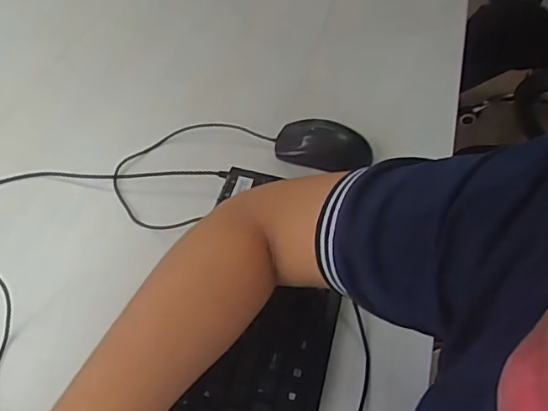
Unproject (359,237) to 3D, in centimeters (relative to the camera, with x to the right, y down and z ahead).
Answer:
(5.1, 1.9, 33.1)

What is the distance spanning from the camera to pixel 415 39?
99.8 centimetres

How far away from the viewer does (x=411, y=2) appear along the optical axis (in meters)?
0.94

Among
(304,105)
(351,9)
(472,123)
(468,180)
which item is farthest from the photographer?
(472,123)

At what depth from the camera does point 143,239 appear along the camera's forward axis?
525 millimetres

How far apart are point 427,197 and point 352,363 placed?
18.9 centimetres

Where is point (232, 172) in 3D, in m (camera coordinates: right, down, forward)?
(-0.041, -0.033, 0.556)

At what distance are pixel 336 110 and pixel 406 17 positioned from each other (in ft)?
0.67

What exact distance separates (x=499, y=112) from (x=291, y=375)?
144.3cm

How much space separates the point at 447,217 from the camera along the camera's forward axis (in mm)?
300

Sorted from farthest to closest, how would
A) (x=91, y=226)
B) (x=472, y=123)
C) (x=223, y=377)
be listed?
1. (x=472, y=123)
2. (x=91, y=226)
3. (x=223, y=377)

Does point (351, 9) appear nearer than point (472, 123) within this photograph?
Yes

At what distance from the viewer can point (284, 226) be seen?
0.38 m

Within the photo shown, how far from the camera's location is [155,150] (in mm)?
606

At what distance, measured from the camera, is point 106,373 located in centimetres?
31.5

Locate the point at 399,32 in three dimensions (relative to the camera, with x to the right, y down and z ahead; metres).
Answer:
(0.221, -0.306, 0.974)

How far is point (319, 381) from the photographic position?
418mm

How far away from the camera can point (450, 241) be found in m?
0.30

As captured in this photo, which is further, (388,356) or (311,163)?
(311,163)

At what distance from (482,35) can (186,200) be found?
922mm

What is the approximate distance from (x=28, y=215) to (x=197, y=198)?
6.36 inches

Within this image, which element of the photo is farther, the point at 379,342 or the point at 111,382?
the point at 379,342
